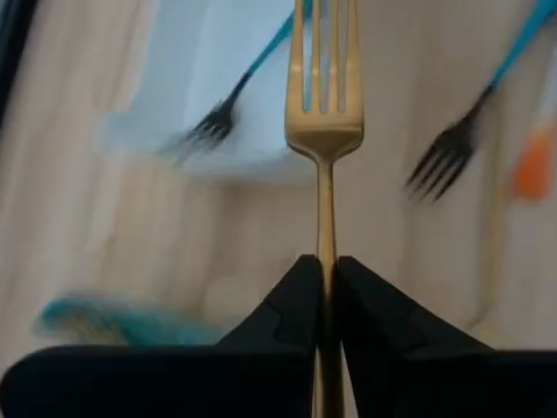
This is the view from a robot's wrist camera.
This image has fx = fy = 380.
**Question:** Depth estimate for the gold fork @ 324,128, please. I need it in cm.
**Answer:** Roughly 11.7cm

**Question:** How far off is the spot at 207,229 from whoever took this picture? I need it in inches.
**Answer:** Roughly 11.3in

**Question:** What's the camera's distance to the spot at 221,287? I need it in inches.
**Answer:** Roughly 10.7in

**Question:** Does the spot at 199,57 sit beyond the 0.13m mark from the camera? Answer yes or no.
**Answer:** Yes

